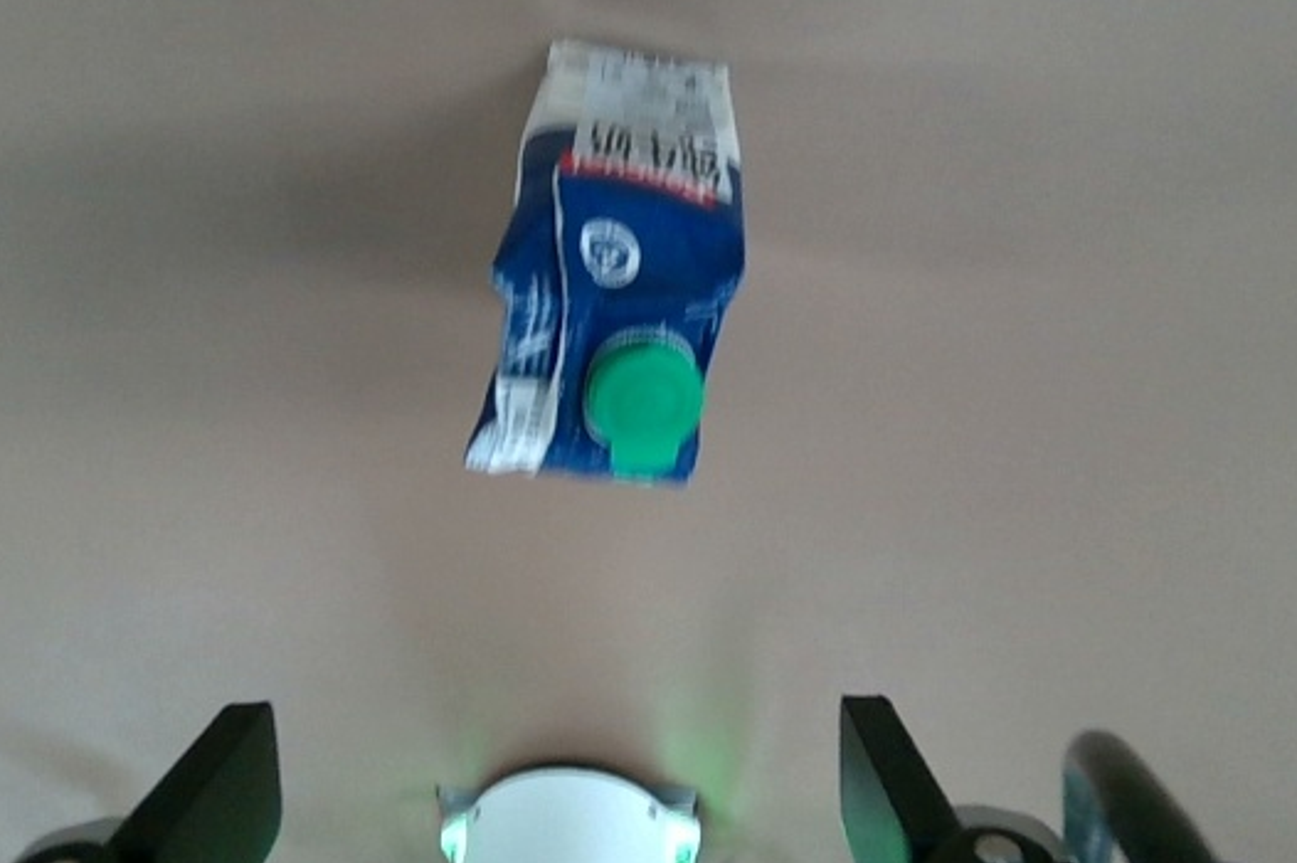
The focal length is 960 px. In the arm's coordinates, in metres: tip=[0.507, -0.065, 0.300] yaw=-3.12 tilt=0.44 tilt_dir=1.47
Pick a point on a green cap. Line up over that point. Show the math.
Green cap: pixel (647, 385)
Where the gripper would land: (598, 388)
Error right in the picture ≈ 0.013 m
Error up in the picture ≈ 0.001 m
Picture right, in the arm's axes = (cos(yaw), sin(yaw)) = (cos(-3.12), sin(-3.12)) = (-1.000, -0.022)
Picture up, in the arm's axes = (-sin(yaw), cos(yaw)) = (0.022, -1.000)
Move = error right × picture right + error up × picture up = 0.013 × (-1.000, -0.022) + 0.001 × (0.022, -1.000) = (-0.013, -0.001) m
New position = tip + move = (0.507, -0.065) + (-0.013, -0.001) = (0.494, -0.066) m
Length of the move = √((-0.013)² + (-0.001)²) = 0.013 m
Lined up before moving (within 0.02 m)? 0.013 < 0.02, so yes
